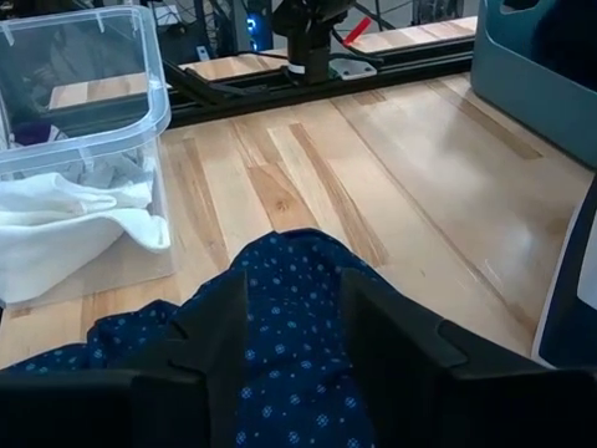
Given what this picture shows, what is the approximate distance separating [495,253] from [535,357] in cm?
10.5

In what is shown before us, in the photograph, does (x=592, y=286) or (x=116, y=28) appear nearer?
(x=592, y=286)

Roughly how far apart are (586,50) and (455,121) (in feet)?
0.453

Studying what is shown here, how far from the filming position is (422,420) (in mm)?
68

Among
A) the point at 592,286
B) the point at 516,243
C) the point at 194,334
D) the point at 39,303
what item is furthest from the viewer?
the point at 516,243

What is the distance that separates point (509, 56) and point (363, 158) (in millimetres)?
198

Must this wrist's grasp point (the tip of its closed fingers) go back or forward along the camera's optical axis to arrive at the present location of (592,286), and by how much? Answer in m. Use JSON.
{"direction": "forward", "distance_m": 0.094}

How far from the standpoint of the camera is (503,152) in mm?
455

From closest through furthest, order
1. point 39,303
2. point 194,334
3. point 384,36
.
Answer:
point 194,334 < point 39,303 < point 384,36

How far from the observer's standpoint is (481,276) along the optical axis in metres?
0.334

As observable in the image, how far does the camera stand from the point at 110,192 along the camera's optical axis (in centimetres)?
25.5

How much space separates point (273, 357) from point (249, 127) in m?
0.355

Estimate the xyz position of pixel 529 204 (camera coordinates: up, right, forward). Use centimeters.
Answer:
(1.8, 21.4, 39.4)

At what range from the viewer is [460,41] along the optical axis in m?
0.630

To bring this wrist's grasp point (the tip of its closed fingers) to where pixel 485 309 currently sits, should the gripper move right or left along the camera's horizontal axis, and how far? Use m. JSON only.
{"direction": "right", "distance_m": 0.137}

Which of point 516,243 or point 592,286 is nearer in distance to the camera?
point 592,286

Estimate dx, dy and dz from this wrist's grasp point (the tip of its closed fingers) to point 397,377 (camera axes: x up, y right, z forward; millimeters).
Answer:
(-10, 17, -34)

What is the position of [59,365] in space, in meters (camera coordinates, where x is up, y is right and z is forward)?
(-0.092, -0.155, 0.249)

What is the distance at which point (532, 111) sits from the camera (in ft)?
1.525

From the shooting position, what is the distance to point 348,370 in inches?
7.73

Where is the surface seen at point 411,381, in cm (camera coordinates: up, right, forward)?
(-2.7, 1.9, 7.1)

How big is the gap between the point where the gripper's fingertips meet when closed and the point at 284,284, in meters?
0.170

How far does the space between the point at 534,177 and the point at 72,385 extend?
46.9 cm

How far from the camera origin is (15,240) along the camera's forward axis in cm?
25.2

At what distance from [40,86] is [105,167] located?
0.253 meters

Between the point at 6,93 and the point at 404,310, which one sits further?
the point at 6,93

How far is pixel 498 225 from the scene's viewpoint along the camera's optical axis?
0.376m
